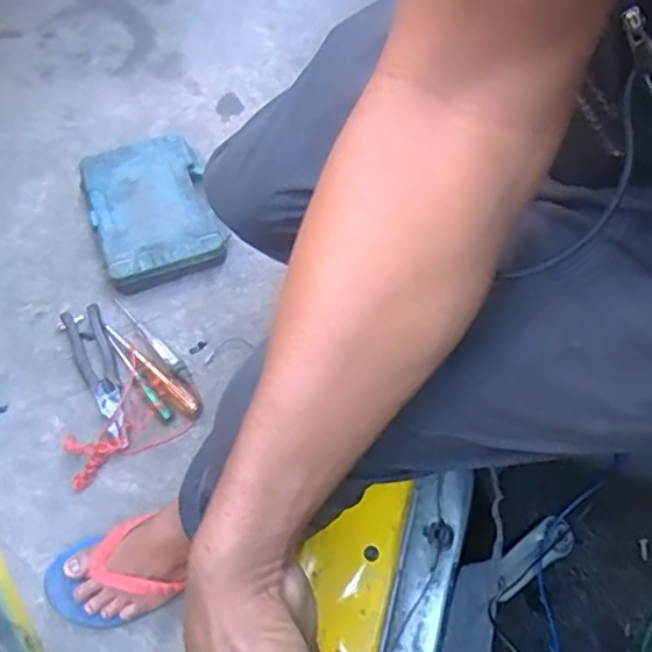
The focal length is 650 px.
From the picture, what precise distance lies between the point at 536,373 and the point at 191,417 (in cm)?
60.2

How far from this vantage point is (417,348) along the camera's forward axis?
0.293 metres

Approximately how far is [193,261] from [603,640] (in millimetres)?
657

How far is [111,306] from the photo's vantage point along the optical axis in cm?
93.0

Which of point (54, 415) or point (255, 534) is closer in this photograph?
point (255, 534)

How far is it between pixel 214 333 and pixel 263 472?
2.116 feet

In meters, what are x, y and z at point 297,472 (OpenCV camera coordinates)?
(-0.013, 0.067, 0.299)

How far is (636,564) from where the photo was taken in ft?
1.961

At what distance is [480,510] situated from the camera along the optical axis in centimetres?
52.9

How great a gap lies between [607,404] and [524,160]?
0.469 ft

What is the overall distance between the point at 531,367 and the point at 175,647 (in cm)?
60.1

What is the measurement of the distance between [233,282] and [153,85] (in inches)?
16.95

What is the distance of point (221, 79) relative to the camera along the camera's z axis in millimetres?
1122

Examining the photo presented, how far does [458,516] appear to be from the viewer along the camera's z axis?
526 mm

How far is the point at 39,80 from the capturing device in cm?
112.6

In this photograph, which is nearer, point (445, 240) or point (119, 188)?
point (445, 240)

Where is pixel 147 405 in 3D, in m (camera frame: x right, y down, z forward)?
(-0.237, 0.105, 0.849)

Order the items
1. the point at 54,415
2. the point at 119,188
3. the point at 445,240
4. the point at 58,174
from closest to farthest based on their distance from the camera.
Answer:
the point at 445,240
the point at 54,415
the point at 119,188
the point at 58,174

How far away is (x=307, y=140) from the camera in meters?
0.526

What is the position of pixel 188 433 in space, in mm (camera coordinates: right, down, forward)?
(-184, 143, 859)

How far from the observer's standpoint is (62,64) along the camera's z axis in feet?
3.737

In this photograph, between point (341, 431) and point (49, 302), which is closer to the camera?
point (341, 431)

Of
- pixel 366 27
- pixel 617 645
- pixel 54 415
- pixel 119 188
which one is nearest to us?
pixel 366 27
